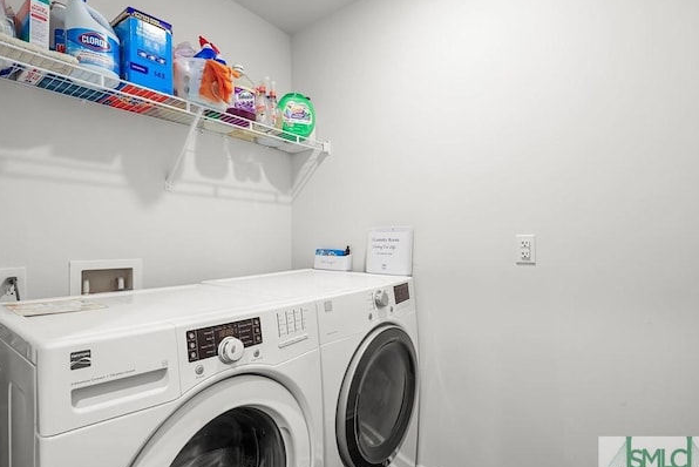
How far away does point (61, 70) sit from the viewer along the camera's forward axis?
1.10 m

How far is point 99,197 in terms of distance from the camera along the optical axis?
4.68ft

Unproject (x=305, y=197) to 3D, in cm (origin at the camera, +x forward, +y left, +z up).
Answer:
(219, 26, 21)

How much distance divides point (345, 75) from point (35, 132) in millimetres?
1411

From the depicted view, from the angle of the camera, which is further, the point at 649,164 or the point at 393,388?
the point at 393,388

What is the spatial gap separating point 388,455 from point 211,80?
161cm

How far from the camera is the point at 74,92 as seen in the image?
1.31 metres

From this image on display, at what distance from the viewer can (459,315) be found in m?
1.66

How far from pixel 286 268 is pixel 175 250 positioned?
0.71m

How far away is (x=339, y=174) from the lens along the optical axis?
2053 millimetres

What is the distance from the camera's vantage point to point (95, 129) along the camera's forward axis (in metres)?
1.42

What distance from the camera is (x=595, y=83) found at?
53.8 inches

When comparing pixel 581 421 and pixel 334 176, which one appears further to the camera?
pixel 334 176

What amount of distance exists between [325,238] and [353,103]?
29.4 inches

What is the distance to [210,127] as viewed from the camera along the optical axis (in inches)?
67.7

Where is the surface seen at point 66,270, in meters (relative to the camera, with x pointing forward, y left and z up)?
(1.34, 1.02, -0.13)

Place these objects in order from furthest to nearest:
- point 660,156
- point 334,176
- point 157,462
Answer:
point 334,176 > point 660,156 > point 157,462

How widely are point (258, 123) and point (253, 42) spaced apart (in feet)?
2.40

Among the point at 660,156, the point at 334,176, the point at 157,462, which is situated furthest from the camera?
the point at 334,176

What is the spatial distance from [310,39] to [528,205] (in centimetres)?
158

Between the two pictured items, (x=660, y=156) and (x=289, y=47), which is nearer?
(x=660, y=156)

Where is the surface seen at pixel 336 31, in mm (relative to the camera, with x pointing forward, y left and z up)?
(2098, 77, 1130)

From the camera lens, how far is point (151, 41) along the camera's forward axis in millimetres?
1256
